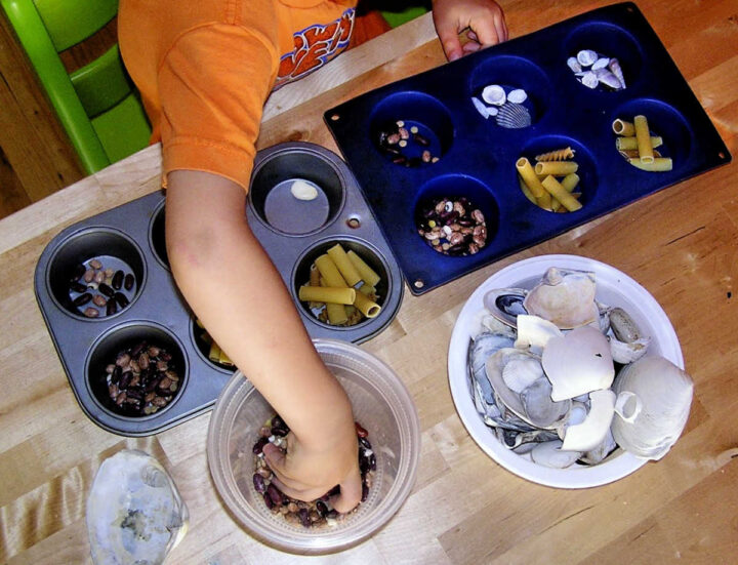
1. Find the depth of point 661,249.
approx. 90.7 cm
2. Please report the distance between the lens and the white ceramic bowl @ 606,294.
approx. 85.7 cm
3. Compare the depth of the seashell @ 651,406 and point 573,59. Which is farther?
point 573,59
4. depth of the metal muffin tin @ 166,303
approx. 86.4 cm
